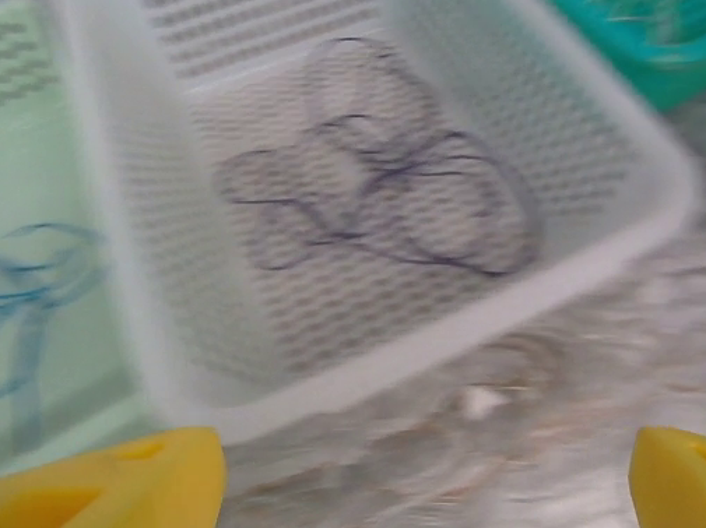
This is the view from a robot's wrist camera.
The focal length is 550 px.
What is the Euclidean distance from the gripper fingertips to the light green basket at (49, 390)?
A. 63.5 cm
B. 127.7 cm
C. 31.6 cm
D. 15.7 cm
C
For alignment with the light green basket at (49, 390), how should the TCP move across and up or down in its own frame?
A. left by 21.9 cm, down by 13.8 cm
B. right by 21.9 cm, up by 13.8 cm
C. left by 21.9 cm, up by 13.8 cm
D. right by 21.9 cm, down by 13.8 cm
A
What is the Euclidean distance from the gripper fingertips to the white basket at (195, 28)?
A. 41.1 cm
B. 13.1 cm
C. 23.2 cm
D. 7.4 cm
A
